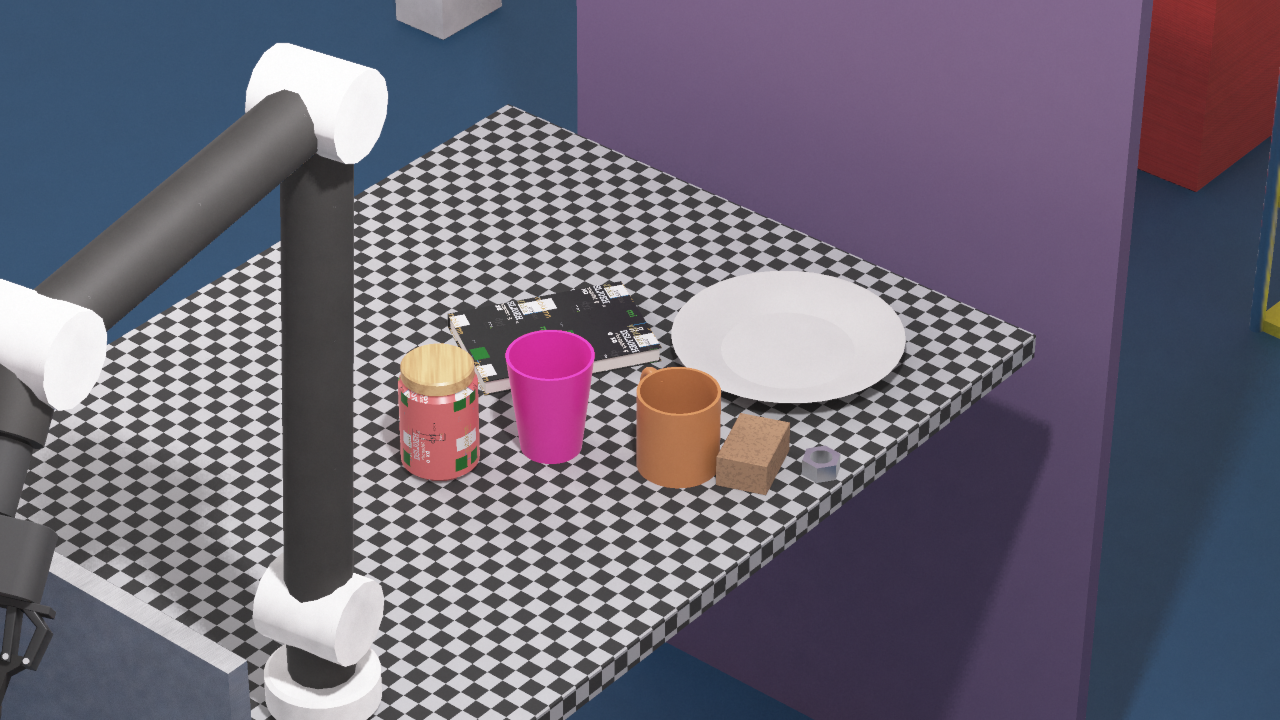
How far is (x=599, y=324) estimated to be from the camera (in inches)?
141.42

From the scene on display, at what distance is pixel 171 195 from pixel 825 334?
101.1 cm

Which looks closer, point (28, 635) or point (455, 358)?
point (28, 635)

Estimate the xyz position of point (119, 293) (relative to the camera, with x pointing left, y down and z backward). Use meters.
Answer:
(0.379, -0.048, -2.696)

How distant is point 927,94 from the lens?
12.263ft

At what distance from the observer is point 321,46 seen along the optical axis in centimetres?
557.1

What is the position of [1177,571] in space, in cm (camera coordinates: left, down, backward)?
(-65.7, 25.8, -453.0)

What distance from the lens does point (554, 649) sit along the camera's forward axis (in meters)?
3.21

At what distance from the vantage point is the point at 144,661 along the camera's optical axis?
2817 millimetres

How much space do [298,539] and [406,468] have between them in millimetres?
389

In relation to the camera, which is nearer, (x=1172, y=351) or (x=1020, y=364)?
(x=1020, y=364)

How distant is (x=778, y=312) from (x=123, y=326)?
156.2 cm

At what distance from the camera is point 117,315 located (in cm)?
270.3

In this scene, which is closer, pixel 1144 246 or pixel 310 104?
pixel 310 104

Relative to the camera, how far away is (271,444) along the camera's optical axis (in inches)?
136.09

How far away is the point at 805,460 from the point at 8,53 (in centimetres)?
246.8

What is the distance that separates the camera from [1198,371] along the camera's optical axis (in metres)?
4.88
